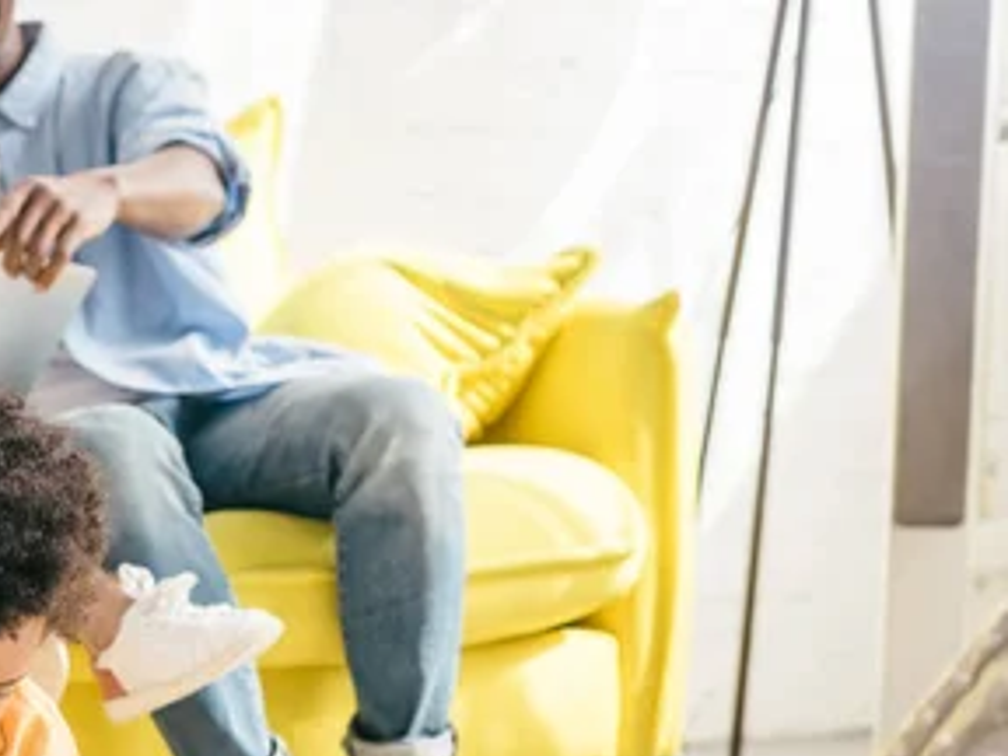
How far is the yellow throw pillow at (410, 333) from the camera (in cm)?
469.7
